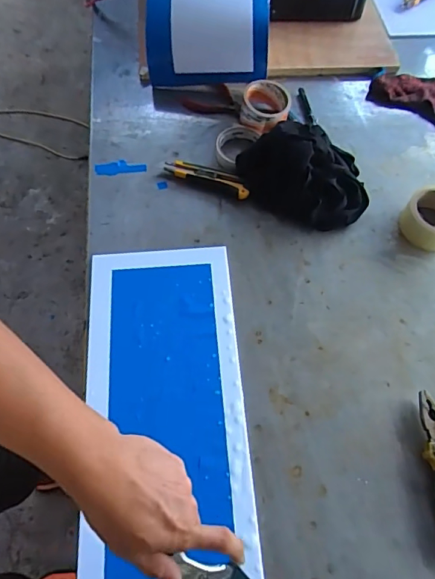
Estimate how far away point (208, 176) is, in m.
0.744
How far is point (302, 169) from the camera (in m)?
0.702
